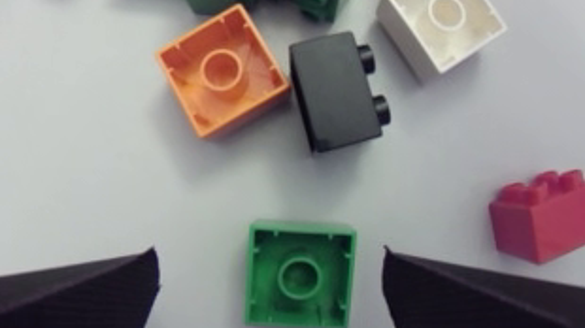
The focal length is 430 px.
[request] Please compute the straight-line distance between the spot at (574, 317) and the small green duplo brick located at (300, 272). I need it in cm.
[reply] 9.7 cm
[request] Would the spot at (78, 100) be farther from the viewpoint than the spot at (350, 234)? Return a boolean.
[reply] true
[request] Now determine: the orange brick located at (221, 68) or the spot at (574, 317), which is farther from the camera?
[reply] the orange brick located at (221, 68)
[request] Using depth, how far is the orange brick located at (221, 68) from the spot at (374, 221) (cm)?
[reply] 7.3 cm
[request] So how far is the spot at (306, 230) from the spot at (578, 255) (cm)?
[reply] 11.8 cm
